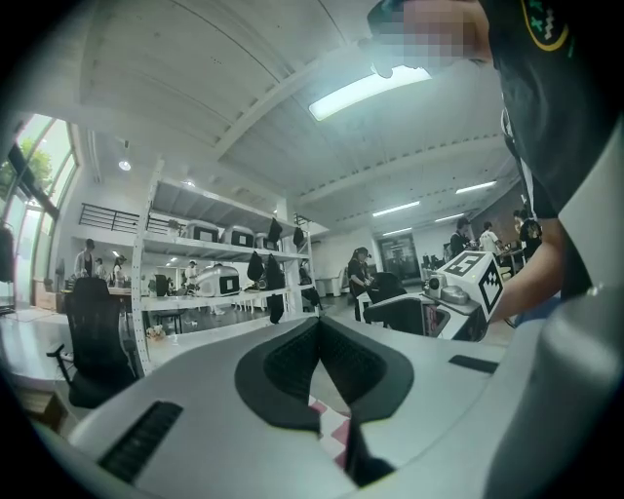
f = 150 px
Estimate the camera's range to the spot at pixel x=284, y=173. Give it in m.
About 2.34 m.
What's the distance from my viewpoint to the spot at pixel x=405, y=272 (m)?
Close to 5.78 m.
Does the camera see the spot at pixel x=292, y=201 from a shorter distance than the spot at pixel x=255, y=144? (yes/no)
No
Next, the distance between the spot at pixel x=341, y=263 and the spot at pixel x=436, y=211. Give it in m.
Just about 4.21 m.
For this image, is the spot at pixel x=436, y=211 less than 9.6 m away from the camera? (yes/no)
Yes
Can you tell how far the spot at pixel x=341, y=263 is from the camera (m)?
I'd estimate 5.39 m.
distance camera the spot at pixel x=284, y=176
Give it in m.
Estimated at 2.42 m.
